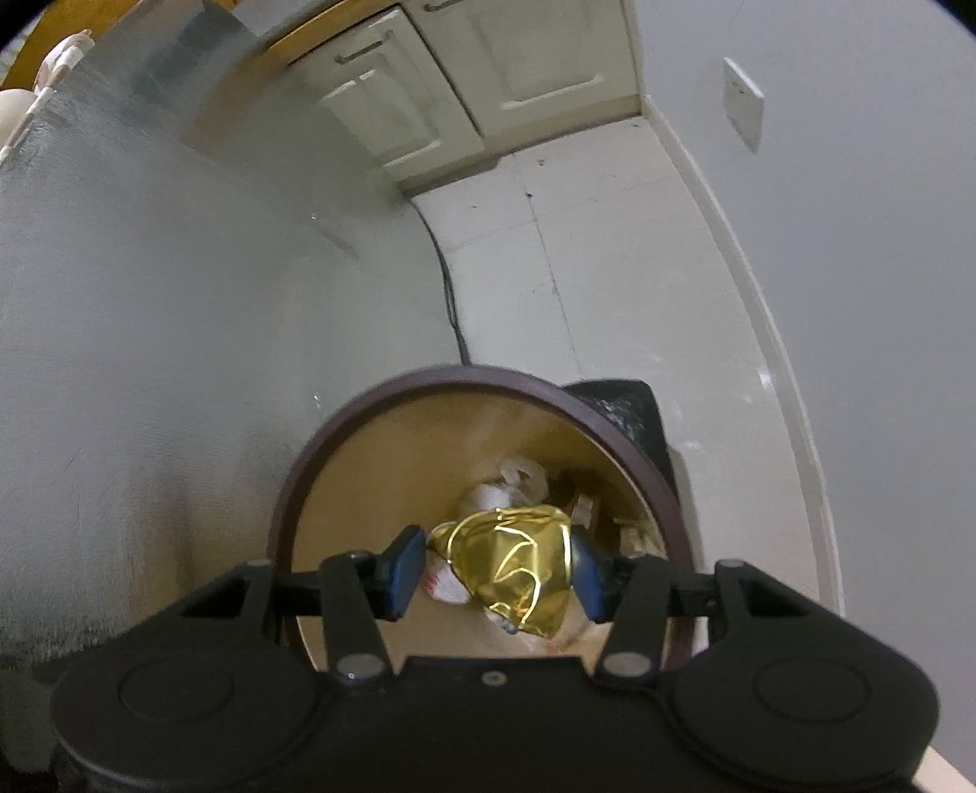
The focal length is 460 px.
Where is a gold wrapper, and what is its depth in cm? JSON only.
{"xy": [510, 554], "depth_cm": 13.1}
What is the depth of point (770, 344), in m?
0.611
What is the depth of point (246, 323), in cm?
36.7
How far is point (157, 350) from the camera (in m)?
0.269
